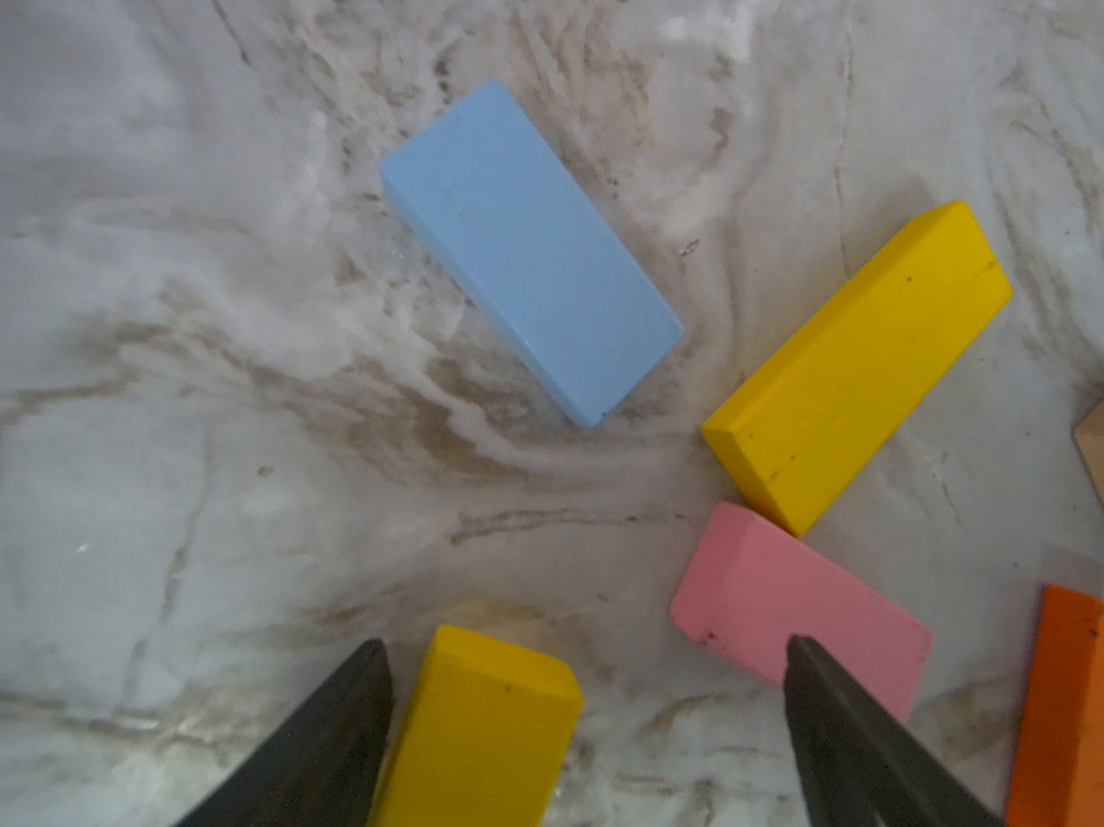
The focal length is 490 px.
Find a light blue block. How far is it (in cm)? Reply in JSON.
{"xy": [481, 187], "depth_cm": 9.2}
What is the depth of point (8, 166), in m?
0.08
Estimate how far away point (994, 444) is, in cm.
14.8
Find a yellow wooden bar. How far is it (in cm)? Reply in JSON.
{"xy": [471, 767], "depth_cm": 8.8}
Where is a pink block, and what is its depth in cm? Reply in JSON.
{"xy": [759, 593], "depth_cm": 10.5}
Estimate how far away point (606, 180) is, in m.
0.12
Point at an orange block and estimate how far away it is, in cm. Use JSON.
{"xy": [1082, 737], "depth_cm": 13.4}
